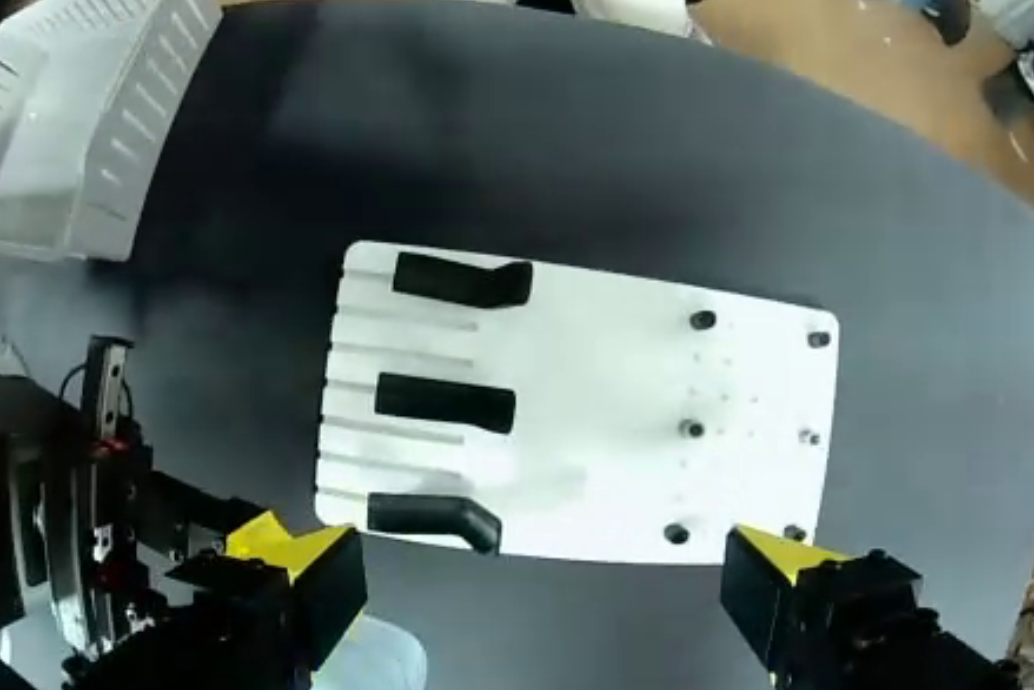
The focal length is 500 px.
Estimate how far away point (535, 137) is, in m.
0.28
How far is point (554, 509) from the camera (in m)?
0.26
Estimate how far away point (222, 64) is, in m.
0.25
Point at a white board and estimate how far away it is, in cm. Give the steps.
Pixel: (597, 469)
Edges: (555, 557), (598, 273)
Size in the image = √((598 − 555)² + (557 − 273)²) = 287 px
Real size ≈ 15.7 cm
Distance from the camera = focal length × real size ÷ size in the image = 500 × 15.7 ÷ 287 = 27.4 cm
